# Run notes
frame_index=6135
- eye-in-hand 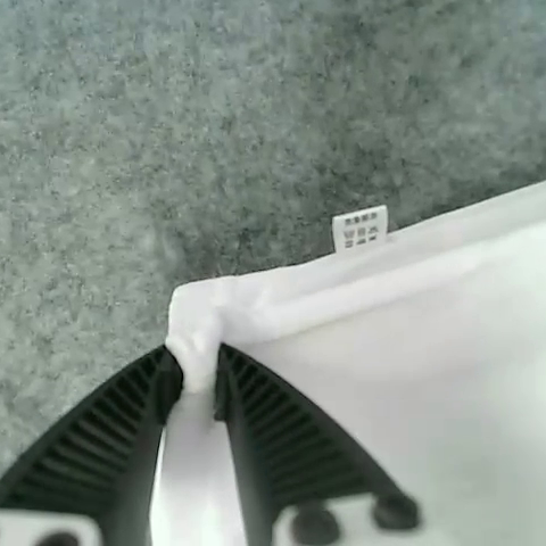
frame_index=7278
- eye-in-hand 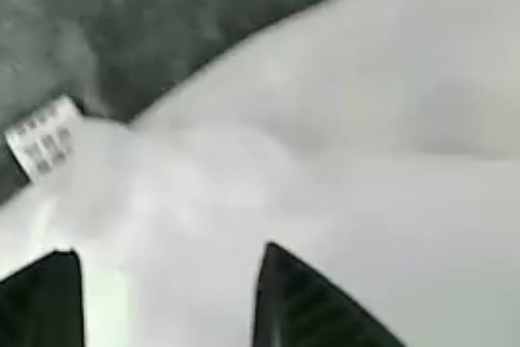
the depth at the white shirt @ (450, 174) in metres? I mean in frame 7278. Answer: Close to 0.162 m.
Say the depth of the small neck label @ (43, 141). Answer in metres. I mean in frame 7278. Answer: 0.159 m.
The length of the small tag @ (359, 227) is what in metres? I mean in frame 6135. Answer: Estimated 0.015 m.
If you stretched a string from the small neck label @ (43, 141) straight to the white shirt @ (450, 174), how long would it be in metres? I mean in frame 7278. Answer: About 0.075 m, straight-line.
